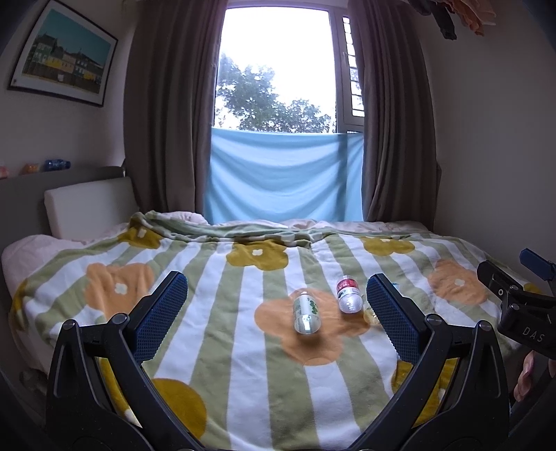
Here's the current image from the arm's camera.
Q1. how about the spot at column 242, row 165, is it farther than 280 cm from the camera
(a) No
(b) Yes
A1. a

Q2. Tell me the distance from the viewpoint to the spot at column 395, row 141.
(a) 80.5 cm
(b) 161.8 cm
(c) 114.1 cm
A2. c

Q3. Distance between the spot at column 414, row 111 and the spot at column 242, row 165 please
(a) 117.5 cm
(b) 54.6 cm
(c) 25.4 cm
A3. a

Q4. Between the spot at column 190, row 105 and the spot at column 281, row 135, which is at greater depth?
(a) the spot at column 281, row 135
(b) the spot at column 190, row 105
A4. a

